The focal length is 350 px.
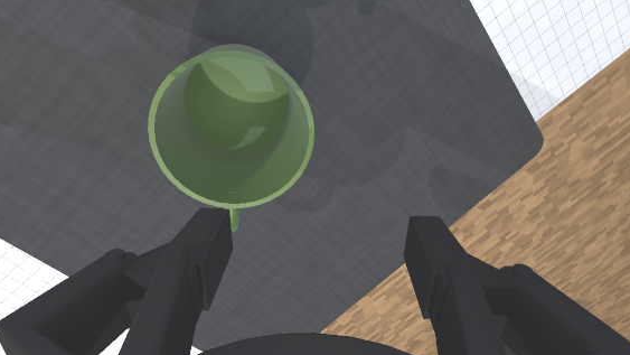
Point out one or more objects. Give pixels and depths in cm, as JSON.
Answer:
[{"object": "mug", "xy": [231, 128], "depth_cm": 28.4}]

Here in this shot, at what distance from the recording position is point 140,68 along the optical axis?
0.259m

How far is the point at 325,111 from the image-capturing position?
297 mm

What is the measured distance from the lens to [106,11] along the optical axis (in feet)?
0.794

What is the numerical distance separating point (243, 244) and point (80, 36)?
207 millimetres

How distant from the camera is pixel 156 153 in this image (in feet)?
0.604

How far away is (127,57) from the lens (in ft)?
0.836

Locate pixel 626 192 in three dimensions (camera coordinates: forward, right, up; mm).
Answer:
(1485, 1341, -64)

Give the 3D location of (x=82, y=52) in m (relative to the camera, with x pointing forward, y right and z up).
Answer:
(0.248, -0.165, 0.088)

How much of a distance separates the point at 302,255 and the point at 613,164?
64.40 inches

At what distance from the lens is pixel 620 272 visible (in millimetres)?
1685

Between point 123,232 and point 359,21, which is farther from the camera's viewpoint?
point 123,232

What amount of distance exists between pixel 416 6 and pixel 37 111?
0.299 meters

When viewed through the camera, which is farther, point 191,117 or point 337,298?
point 337,298

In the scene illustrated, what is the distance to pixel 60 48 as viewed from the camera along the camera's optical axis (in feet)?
0.805

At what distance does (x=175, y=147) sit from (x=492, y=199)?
140.1 cm

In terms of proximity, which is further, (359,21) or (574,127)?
(574,127)

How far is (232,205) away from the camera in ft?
0.666
